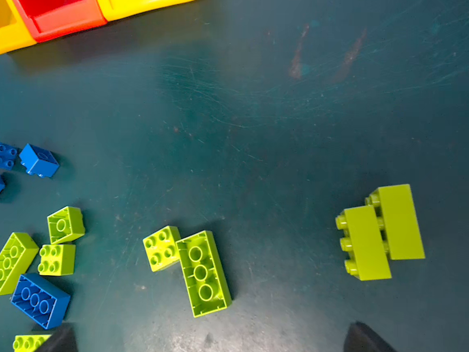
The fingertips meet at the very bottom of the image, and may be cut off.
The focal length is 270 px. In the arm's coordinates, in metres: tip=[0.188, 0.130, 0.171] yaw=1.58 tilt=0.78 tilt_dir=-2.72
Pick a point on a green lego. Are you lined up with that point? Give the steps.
Green lego: at (203, 272)
Spot straight below the gripper: (263, 289)
Gap right in the picture ≈ -0.052 m
Gap up in the picture ≈ 0.013 m
Picture right, in the arm's axes = (cos(yaw), sin(yaw)) = (cos(1.58), sin(1.58)) = (-0.009, 1.000)
Picture up, in the arm's axes = (-sin(yaw), cos(yaw)) = (-1.000, -0.009)
Move = gap right × picture right + gap up × picture up = -0.052 × (-0.009, 1.000) + 0.013 × (-1.000, -0.009) = (-0.013, -0.052) m
Target = tip + move = (0.188, 0.130) + (-0.013, -0.052) = (0.175, 0.078) m
Distance to move = √((-0.013)² + (-0.052)²) = 0.054 m
Lined up (within 0.02 m)? 0.054 ≥ 0.02, so no
